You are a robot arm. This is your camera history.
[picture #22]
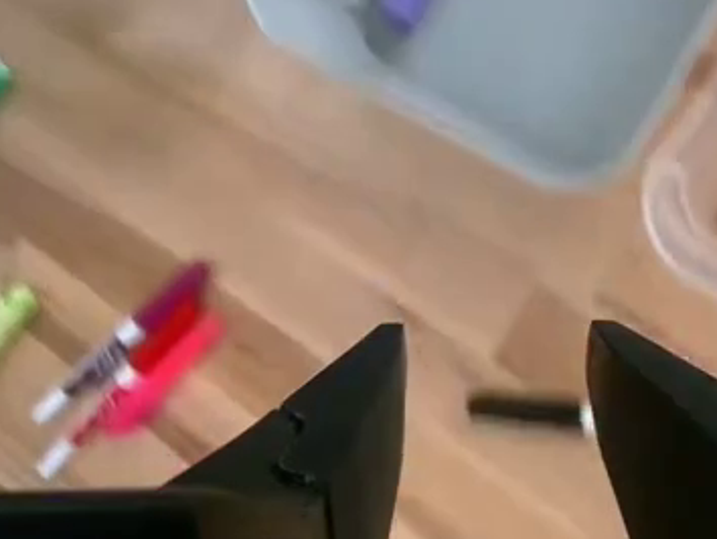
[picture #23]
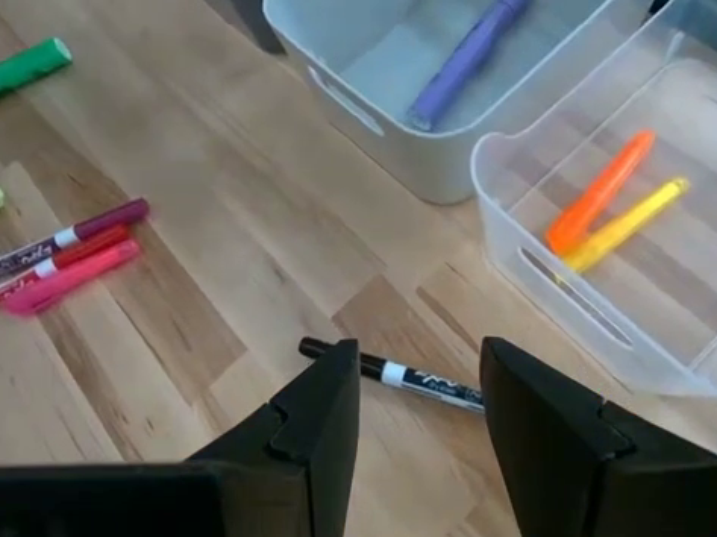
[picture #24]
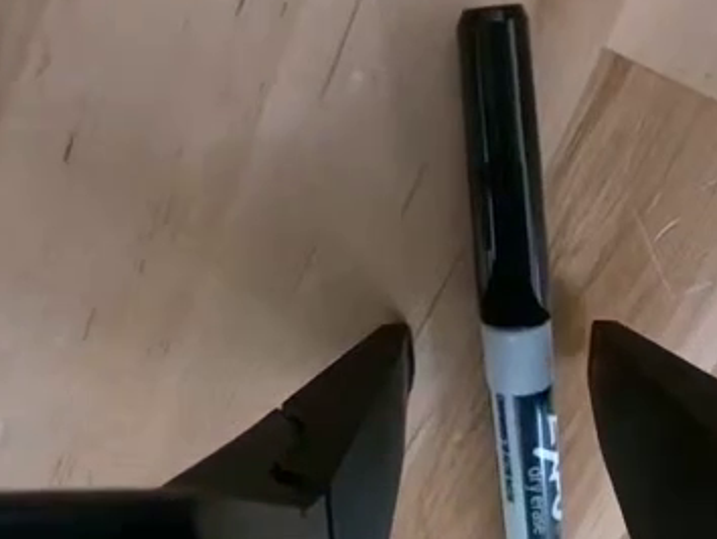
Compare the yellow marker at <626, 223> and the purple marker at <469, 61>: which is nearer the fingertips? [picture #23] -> the yellow marker
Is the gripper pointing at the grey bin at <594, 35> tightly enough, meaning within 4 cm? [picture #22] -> no
